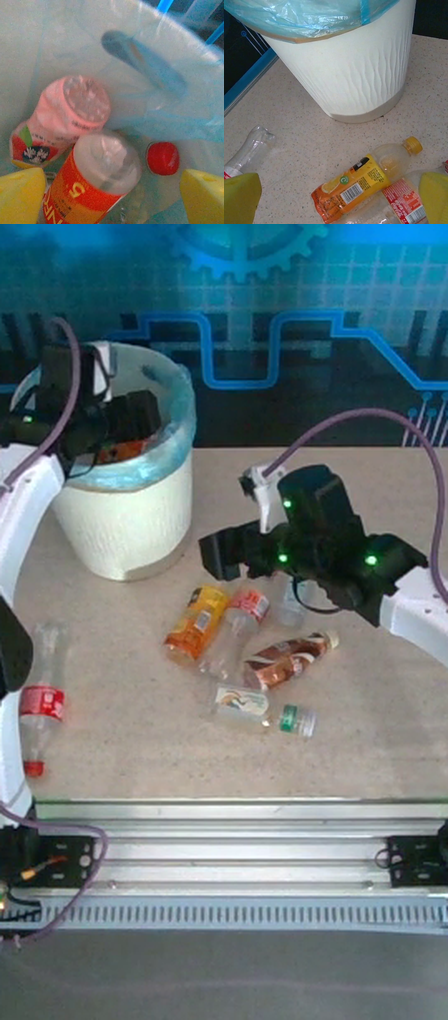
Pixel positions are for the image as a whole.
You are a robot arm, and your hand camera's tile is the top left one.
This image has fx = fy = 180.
Could you estimate how far the liner at column 184, row 116 is from the camera?
Options: 44.7 centimeters | 24.3 centimeters | 13.2 centimeters | 82.2 centimeters
=> 13.2 centimeters
Camera-to-pixel column 0, row 180 range?
Options: 5.1 centimeters | 16.3 centimeters | 11.1 centimeters | 7.5 centimeters
=> 7.5 centimeters
What's the extra depth of pixel column 30, row 62 beyond pixel column 210, row 88?
Options: 1.0 centimeters | 4.6 centimeters | 2.1 centimeters
=> 4.6 centimeters
Need depth of the red cap at column 163, row 157 from the camera.
Options: 15.9 centimeters | 32.9 centimeters
=> 15.9 centimeters
How far does the camera sit from the pink bottle at column 68, row 116?
Options: 10.6 centimeters | 15.8 centimeters | 7.0 centimeters
=> 15.8 centimeters
